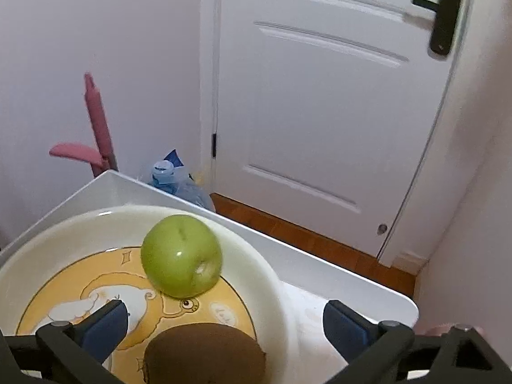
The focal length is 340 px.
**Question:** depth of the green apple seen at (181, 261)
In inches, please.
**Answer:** I'd estimate 7.8 inches.

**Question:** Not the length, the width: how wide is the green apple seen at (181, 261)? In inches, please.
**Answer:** My estimate is 2.0 inches.

